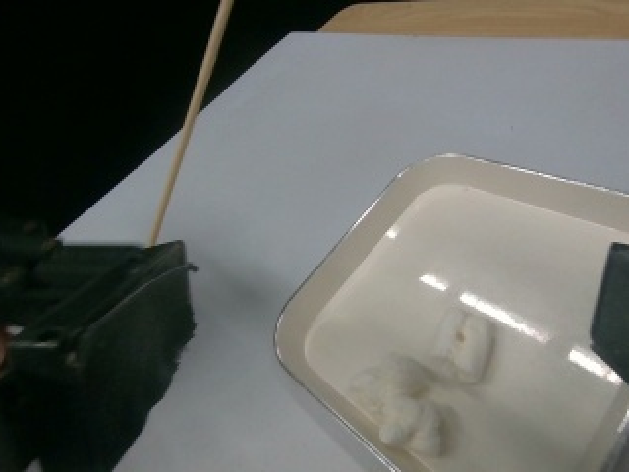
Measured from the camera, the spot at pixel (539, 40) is 29.8 centimeters away.
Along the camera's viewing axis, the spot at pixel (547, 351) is 16.8 centimeters out.
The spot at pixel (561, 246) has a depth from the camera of 19.2 centimeters.
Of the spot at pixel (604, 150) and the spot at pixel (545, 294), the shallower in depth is the spot at pixel (545, 294).
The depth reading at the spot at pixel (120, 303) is 6.9 centimeters.
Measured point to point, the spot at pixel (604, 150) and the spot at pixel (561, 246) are 6.8 centimeters apart.
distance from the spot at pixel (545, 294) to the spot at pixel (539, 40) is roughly 21.3 centimeters
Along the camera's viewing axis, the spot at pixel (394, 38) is 39.8 centimeters out.
